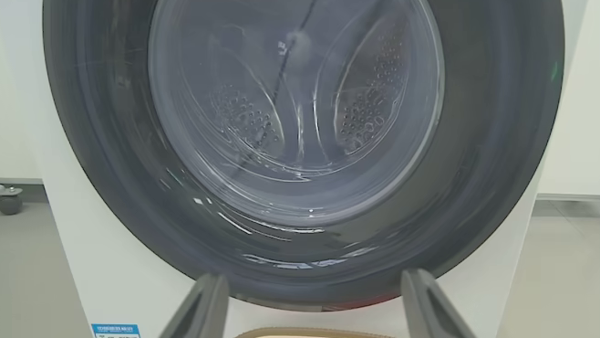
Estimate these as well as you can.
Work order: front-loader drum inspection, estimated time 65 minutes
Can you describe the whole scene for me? The photo looks straight at the front of a white machine with a large, dark-rimmed round glass door. Two grey gripper fingers reach in from the bottom, with part of a tan-edged object between them. A pale floor and light-coloured surfaces show on both sides.
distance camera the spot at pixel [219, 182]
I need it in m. 0.526
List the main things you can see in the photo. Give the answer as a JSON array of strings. ["front-loading washing machine", "round glass door", "blue and white sticker", "two gripper fingers", "tan-edged object", "caster wheel", "floor"]
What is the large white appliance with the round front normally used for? It is normally used for washing clothes and other laundry.
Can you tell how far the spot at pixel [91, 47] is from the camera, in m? 0.459
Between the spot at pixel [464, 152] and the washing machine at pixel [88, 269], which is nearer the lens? spot at pixel [464, 152]
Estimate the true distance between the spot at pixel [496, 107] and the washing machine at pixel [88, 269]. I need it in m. 0.502
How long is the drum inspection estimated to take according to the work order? The drum inspection is estimated to take 65 minutes.
